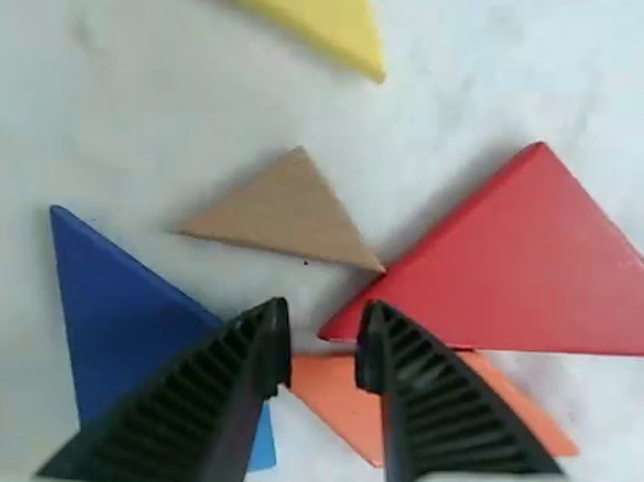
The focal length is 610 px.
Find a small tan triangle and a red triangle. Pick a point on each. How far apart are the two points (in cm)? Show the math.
Small tan triangle: pixel (282, 214), depth ≈ 14.6 cm
Red triangle: pixel (526, 263), depth ≈ 15.1 cm
Offset in the image plane ≈ 6.1 cm
Depth offset = 15.1 - 14.6 = 0.5 cm
Straight-line distance = √(offset in the image plane² + depth offset²) = √(6.1² + 0.5²) = 6.1 cm
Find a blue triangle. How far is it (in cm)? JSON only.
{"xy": [120, 317], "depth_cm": 14.3}
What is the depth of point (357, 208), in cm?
15.2
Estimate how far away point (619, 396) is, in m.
0.159
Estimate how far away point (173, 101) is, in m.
0.148
